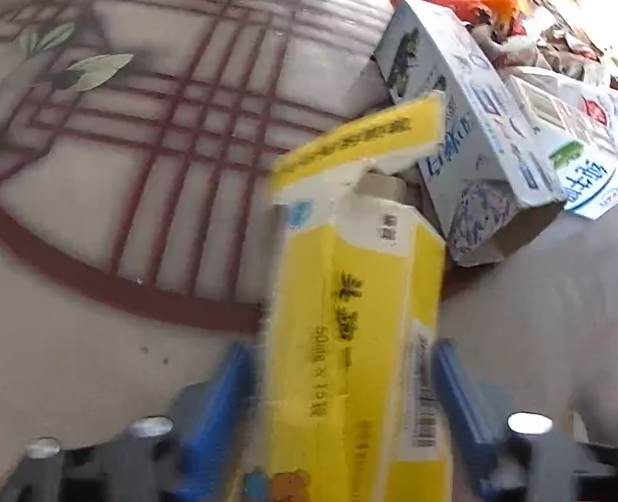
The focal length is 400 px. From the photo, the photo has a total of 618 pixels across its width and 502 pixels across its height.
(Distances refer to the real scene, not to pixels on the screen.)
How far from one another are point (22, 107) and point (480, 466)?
0.705 feet

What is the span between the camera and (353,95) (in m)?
0.203

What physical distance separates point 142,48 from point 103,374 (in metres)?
0.160

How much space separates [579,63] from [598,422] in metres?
0.277

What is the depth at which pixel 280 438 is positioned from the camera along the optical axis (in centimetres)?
9.3

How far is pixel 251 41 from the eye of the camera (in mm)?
201

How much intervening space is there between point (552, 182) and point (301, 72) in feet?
0.452

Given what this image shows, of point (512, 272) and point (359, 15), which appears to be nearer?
point (512, 272)

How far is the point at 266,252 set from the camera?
0.148 meters

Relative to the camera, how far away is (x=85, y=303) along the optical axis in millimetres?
120

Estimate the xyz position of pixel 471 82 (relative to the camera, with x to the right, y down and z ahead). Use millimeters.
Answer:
(71, -75, 156)

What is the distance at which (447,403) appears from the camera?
0.091 m

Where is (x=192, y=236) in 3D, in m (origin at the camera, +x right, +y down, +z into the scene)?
(-0.043, -0.005, 0.143)

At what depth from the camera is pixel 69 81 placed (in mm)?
156

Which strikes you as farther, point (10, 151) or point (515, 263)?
point (515, 263)

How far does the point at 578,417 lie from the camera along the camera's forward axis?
6.10 inches

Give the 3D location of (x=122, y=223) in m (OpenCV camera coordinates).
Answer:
(-0.069, -0.010, 0.136)

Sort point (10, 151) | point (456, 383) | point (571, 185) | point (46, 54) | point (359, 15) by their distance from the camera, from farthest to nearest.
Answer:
point (359, 15) → point (571, 185) → point (46, 54) → point (10, 151) → point (456, 383)

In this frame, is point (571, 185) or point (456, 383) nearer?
point (456, 383)

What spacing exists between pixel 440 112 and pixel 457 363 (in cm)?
7.1

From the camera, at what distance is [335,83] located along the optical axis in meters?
0.203

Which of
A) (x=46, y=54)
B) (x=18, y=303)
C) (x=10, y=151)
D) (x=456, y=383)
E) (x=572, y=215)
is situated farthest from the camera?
(x=572, y=215)

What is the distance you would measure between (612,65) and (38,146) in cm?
290.2
